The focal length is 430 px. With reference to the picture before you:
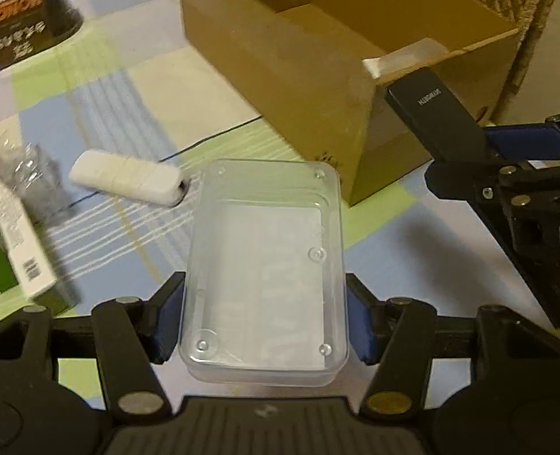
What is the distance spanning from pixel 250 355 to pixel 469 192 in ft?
0.368

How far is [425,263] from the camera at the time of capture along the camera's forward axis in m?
0.330

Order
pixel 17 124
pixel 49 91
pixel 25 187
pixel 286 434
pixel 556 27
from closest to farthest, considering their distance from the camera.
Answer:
pixel 286 434 → pixel 25 187 → pixel 17 124 → pixel 49 91 → pixel 556 27

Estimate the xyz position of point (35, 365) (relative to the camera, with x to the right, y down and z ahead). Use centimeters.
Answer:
(-4.6, 2.8, 6.9)

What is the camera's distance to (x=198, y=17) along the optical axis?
0.438 meters

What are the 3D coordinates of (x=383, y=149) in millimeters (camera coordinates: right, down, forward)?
(81, -60, 322)

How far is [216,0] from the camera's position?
1.242ft

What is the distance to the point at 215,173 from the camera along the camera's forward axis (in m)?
0.178

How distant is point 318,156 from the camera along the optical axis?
0.365 meters

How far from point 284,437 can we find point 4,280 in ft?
1.033

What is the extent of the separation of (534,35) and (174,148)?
0.773 meters

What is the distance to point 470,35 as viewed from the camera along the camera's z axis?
383 mm

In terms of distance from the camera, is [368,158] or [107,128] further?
[107,128]

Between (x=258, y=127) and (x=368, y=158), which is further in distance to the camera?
(x=258, y=127)

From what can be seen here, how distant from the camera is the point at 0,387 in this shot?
0.190 ft

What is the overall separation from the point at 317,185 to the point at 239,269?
0.050 meters

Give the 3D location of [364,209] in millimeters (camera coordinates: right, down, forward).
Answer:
(72, -15, 361)

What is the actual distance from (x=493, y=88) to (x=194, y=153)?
30.5 centimetres

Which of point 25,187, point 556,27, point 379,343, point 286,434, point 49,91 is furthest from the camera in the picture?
point 556,27

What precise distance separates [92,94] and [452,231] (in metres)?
0.408

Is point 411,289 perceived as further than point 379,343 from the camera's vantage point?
Yes

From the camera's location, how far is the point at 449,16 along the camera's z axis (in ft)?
1.289

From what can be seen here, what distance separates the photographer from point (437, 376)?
0.904 feet
